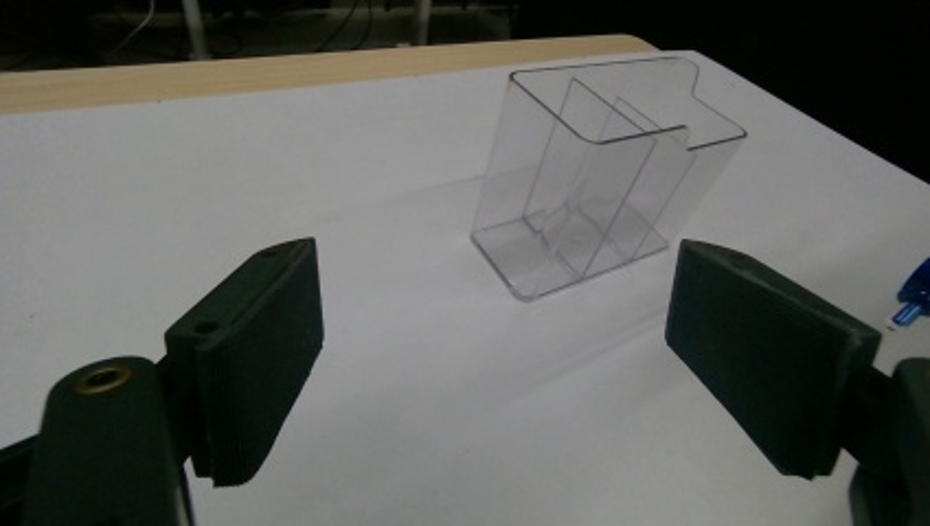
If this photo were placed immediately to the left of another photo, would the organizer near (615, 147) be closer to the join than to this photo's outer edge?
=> Yes
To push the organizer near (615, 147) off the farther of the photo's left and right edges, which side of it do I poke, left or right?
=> Right
